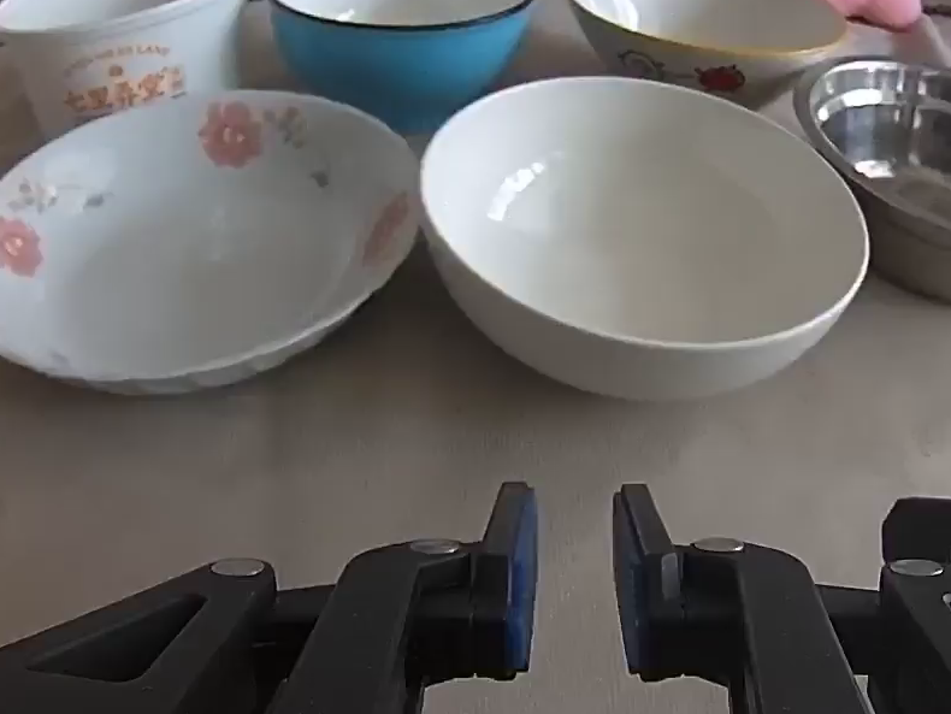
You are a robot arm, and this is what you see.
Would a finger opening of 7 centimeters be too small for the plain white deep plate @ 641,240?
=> Yes
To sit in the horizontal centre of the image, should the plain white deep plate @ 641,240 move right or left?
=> left
